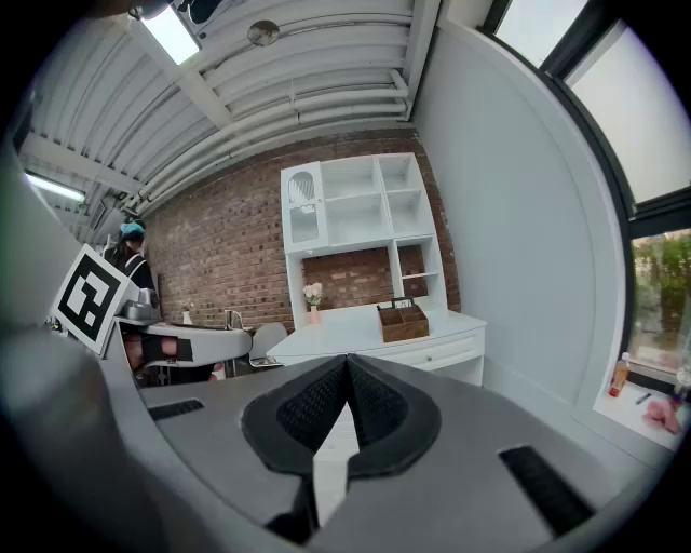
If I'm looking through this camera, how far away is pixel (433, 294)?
1094 mm
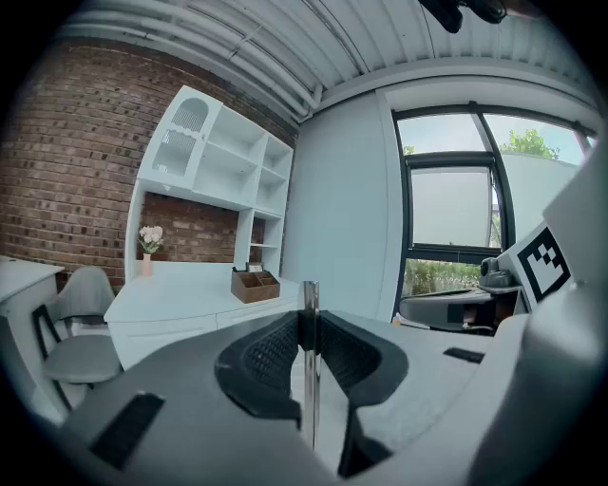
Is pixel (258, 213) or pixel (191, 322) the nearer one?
Pixel (191, 322)
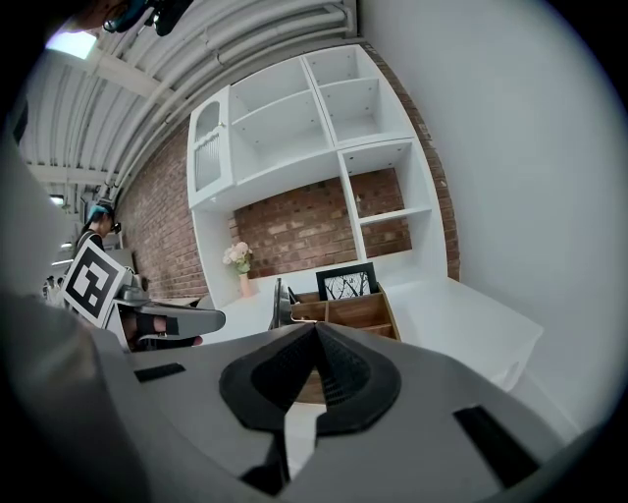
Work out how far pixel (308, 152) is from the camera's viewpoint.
691 mm
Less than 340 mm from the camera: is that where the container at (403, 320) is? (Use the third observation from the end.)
No
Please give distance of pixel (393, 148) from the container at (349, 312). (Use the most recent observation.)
566 mm
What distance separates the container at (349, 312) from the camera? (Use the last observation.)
236 mm
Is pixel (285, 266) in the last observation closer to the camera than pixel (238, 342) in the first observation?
No
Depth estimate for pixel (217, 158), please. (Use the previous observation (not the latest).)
847 mm
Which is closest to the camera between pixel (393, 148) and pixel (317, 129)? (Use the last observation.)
Pixel (393, 148)
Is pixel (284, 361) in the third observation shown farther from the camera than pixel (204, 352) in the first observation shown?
No
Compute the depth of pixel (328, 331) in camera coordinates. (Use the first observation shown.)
951 mm
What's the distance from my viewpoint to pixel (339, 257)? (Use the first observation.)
1334 mm
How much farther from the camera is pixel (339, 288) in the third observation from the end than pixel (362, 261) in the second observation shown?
280 mm
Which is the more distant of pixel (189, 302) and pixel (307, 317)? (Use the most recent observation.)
Pixel (189, 302)
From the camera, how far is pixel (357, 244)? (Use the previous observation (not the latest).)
1082 mm
